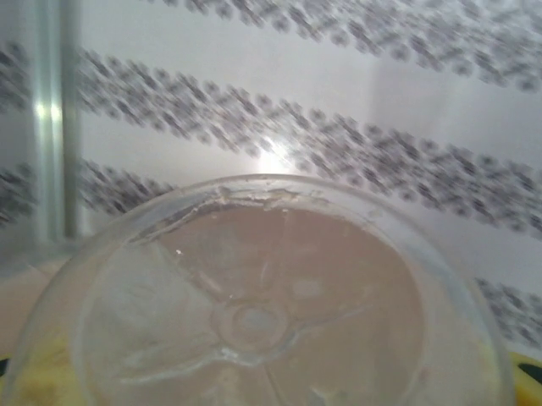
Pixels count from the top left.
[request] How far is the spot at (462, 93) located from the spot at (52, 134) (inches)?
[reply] 18.1 inches.
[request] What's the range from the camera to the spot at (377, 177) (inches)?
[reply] 14.4 inches.
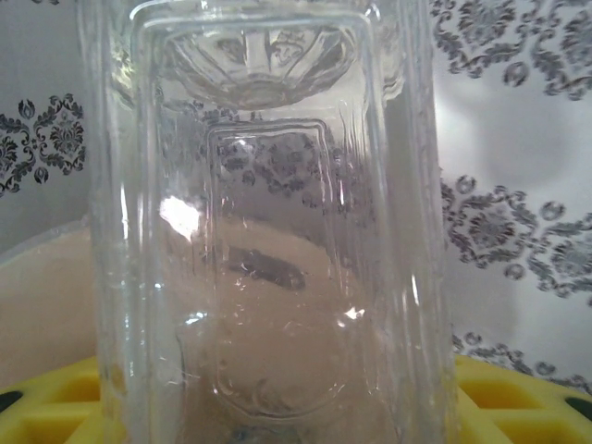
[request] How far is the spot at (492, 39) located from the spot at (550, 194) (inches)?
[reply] 4.4 inches.
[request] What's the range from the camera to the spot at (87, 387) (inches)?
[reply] 2.9 inches.
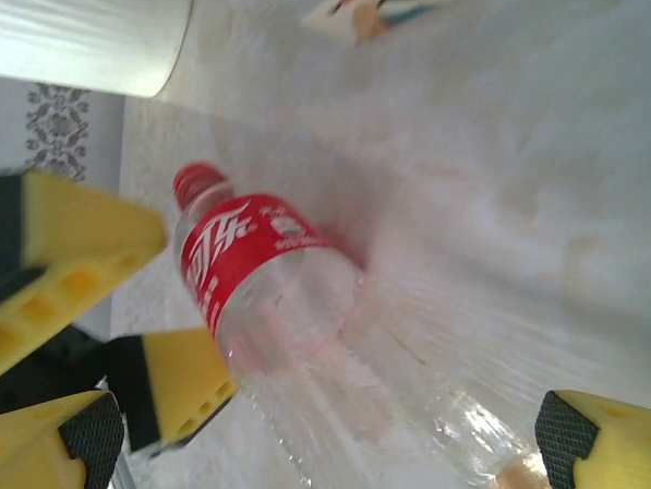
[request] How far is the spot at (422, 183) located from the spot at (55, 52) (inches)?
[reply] 13.3 inches.
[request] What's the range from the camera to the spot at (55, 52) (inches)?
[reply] 13.5 inches.
